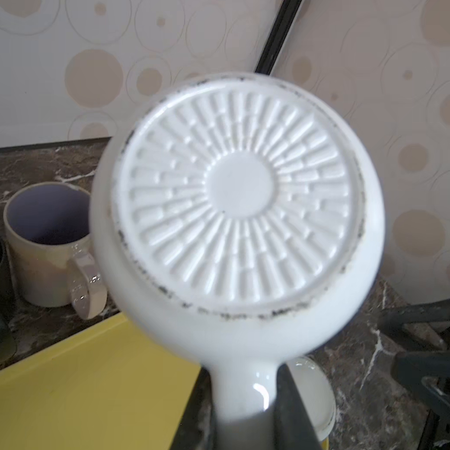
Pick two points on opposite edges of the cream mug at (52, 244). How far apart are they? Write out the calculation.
True size ~ 13.4 cm
Endpoints: (42, 183), (63, 305)
Size in pixels = sqrt((63 - 42)**2 + (305 - 183)**2) = 124 px
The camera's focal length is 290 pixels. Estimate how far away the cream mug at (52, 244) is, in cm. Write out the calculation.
Distance = focal length * true size / size in pixels = 290 * 13.4 / 124 = 31.3 cm
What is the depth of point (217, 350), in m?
0.07
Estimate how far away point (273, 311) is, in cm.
7.1
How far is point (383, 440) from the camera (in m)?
0.40
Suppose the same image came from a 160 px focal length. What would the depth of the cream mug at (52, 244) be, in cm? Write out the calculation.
Distance = focal length * true size / size in pixels = 160 * 13.4 / 124 = 17.3 cm
